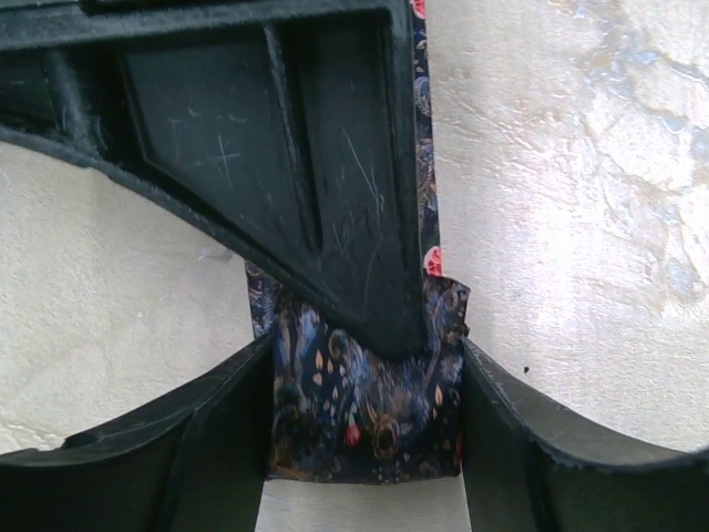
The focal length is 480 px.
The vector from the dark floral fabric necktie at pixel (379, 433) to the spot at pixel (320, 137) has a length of 7.2 cm.
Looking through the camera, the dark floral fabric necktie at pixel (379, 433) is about 11.8 cm away.
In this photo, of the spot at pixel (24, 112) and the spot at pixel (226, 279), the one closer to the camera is the spot at pixel (24, 112).
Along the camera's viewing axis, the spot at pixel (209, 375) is 11.1 cm out.
